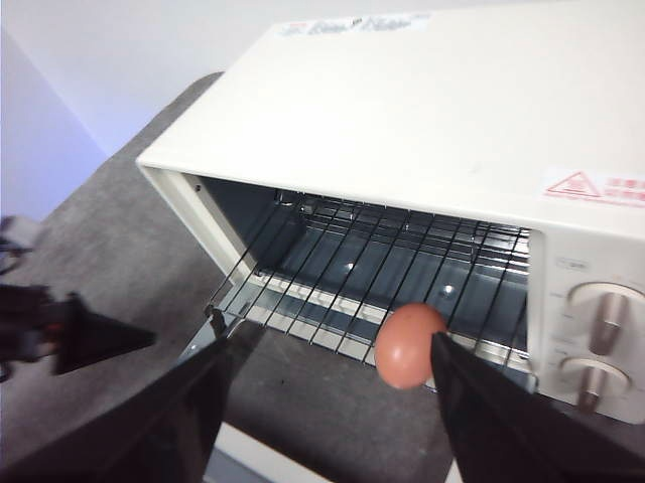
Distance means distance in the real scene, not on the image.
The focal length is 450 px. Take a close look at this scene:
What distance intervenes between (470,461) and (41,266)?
2.347ft

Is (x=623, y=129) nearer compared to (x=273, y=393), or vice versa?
(x=623, y=129)

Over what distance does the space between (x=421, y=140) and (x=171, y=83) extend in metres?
0.874

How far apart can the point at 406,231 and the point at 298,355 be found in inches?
6.33

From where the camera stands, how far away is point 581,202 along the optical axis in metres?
0.199

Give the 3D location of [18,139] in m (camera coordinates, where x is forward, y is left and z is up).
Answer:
(1.235, 0.845, 0.274)

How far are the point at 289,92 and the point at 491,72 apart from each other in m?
0.150

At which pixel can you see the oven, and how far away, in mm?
[454,121], 266 mm

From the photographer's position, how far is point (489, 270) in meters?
0.411

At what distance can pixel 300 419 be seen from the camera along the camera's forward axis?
0.389m

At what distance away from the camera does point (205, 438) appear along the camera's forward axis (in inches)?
4.01

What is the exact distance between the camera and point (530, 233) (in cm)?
21.0

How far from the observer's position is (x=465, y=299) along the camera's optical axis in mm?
400

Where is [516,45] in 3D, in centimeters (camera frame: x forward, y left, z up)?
(29.8, -12.1, 12.7)

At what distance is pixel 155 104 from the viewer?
3.552ft

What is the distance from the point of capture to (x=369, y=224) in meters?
0.474

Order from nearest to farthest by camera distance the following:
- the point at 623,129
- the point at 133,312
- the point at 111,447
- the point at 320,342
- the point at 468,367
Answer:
1. the point at 111,447
2. the point at 468,367
3. the point at 623,129
4. the point at 320,342
5. the point at 133,312

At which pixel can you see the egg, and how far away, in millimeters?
[408,345], 286 millimeters
